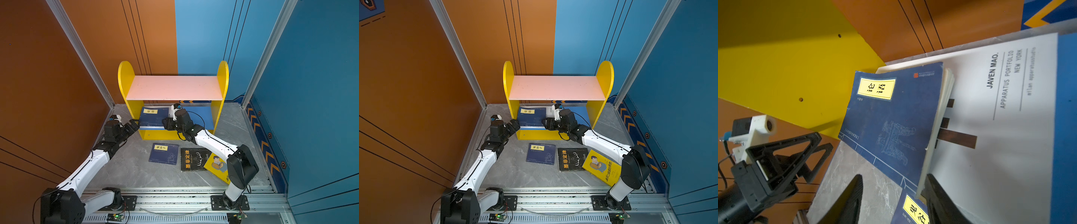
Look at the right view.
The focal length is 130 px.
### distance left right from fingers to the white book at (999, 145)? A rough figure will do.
Right 0.10 m.

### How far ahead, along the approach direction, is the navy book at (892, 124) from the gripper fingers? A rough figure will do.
0.08 m.

